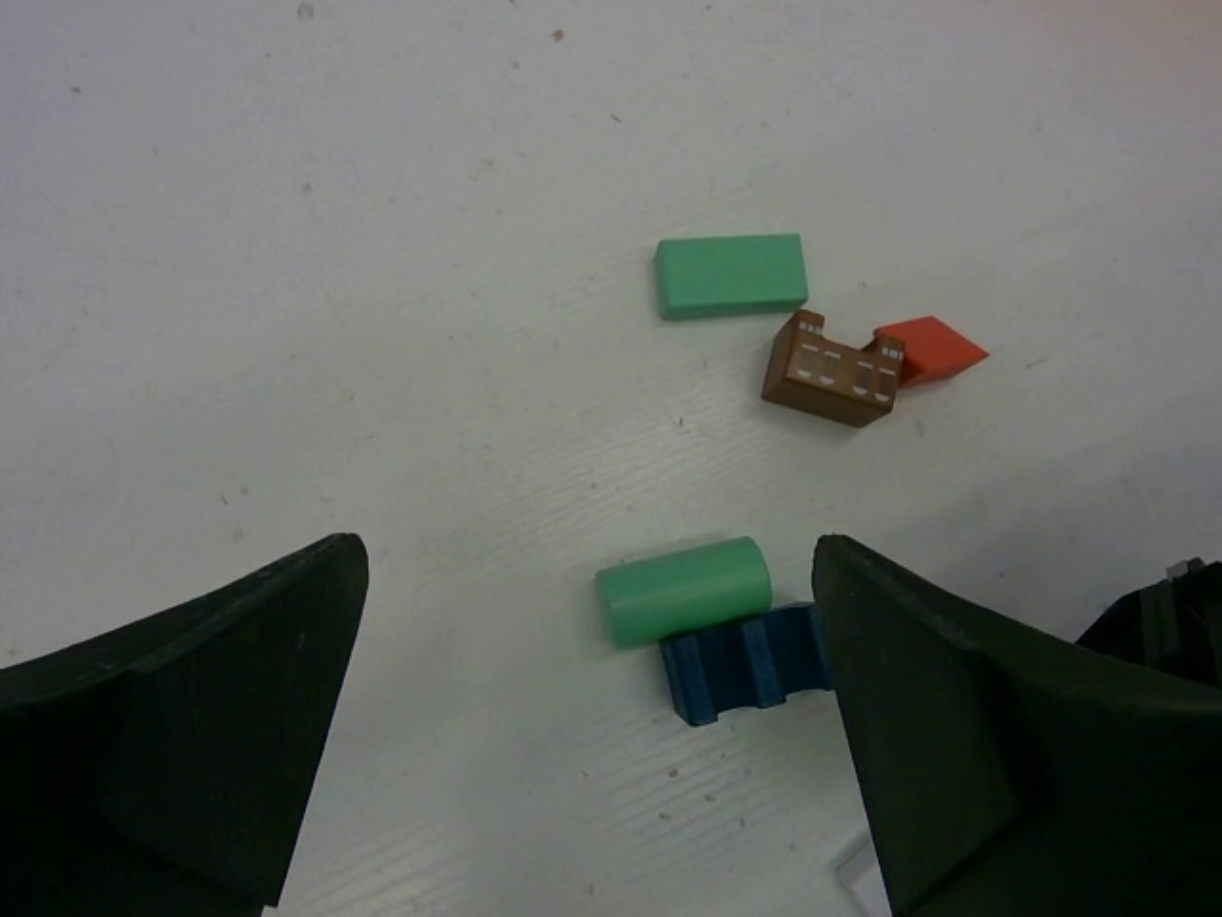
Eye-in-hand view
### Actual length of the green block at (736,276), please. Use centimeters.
It measures roughly 6.1 centimeters.

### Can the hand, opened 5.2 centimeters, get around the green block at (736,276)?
yes

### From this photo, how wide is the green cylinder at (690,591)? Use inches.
Close to 1.1 inches.

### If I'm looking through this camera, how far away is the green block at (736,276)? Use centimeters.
I'd say 30.0 centimeters.

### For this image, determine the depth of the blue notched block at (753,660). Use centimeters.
25.9 centimeters, roughly.

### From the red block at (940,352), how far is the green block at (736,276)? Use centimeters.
It's about 8.7 centimeters.

